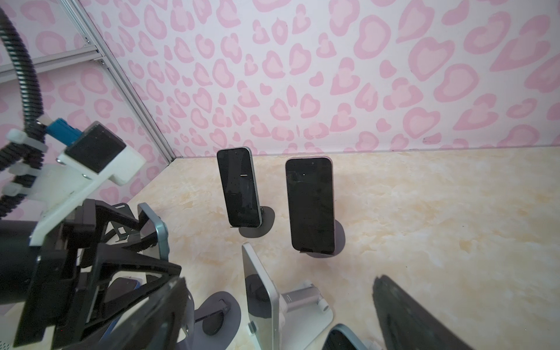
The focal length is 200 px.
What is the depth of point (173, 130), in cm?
77.6
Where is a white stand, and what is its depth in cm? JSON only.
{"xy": [310, 325], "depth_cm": 27.3}
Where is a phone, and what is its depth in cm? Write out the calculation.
Location: (308, 171)
Edges: (308, 157), (312, 252)
Size in the image = sqrt((312 - 308)**2 + (252 - 157)**2) = 95 px
Real size ~ 14.4 cm
Distance = focal length * real size / size in the image = 200 * 14.4 / 95 = 30.3 cm
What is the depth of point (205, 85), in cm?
60.7
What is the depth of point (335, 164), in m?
0.518
